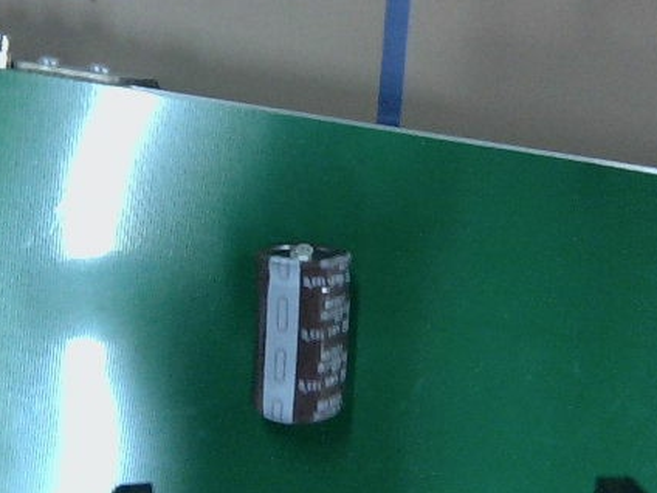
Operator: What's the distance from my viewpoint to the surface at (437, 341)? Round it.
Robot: 25 centimeters.
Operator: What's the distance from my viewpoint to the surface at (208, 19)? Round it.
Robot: 28 centimeters.
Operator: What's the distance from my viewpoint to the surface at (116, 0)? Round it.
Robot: 28 centimeters.
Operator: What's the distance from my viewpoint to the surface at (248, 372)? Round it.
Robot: 24 centimeters.
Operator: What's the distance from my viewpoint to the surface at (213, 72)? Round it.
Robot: 29 centimeters.
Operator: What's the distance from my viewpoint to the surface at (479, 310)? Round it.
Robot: 25 centimeters.
